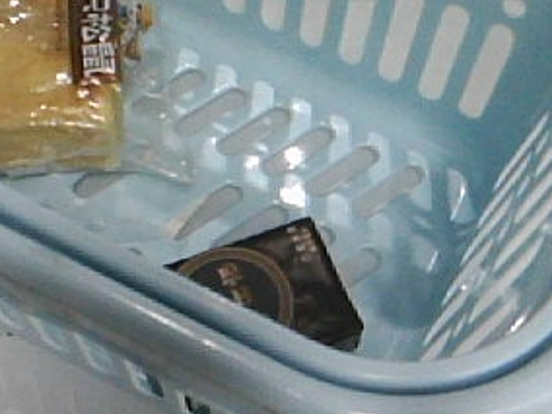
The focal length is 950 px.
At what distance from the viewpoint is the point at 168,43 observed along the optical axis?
1.478ft

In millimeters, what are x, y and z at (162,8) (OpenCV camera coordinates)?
(-53, -92, 452)

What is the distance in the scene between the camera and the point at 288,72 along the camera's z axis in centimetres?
44.1

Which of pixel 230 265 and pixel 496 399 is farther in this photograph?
pixel 230 265

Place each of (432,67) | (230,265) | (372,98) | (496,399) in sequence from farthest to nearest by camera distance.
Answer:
(372,98)
(432,67)
(230,265)
(496,399)

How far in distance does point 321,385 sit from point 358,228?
0.742ft

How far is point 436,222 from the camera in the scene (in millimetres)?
413

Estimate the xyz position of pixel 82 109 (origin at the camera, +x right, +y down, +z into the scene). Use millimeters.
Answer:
(-75, -38, 373)

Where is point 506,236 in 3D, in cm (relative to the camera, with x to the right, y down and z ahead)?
(7.2, 0.9, 30.0)

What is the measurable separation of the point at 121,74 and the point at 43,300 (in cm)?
19.5

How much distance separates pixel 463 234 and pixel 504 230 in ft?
0.310

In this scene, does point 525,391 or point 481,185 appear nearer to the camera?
point 525,391

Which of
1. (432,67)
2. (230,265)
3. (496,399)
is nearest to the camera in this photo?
(496,399)

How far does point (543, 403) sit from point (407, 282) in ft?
0.685

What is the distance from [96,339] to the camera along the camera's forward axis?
0.654 ft

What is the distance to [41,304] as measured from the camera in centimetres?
20.0

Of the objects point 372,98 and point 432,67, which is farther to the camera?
point 372,98

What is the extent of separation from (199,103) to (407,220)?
108 mm

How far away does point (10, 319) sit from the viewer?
1.173 ft

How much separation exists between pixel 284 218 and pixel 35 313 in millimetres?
209

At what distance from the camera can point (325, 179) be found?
0.420 m

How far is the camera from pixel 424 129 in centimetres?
42.9

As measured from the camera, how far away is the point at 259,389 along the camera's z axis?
18.7cm
